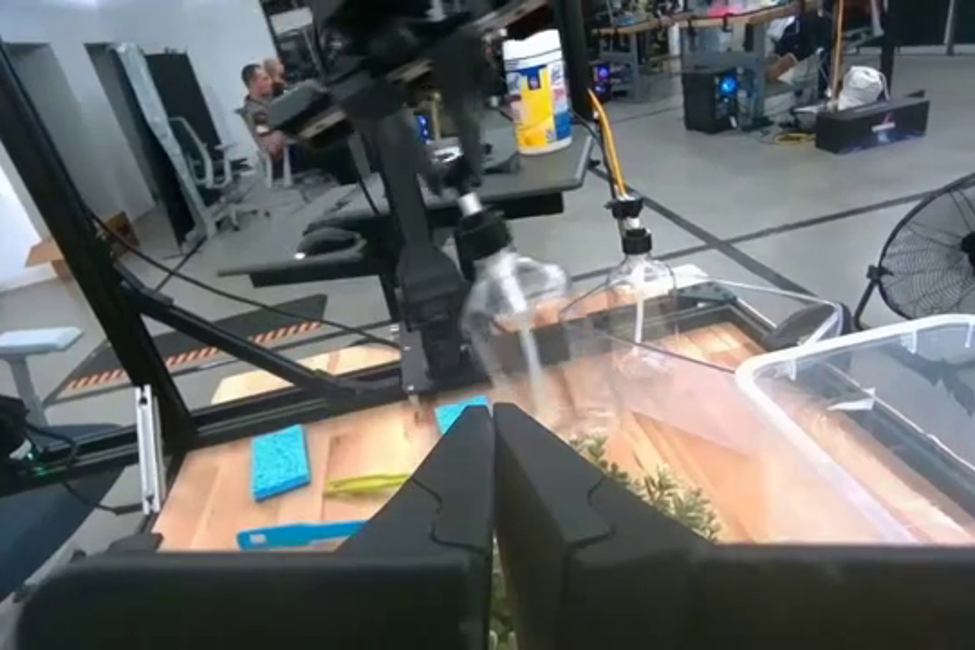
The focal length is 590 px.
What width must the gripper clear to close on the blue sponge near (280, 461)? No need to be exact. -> 0.07 meters
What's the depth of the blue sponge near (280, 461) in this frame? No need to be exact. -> 0.68 meters
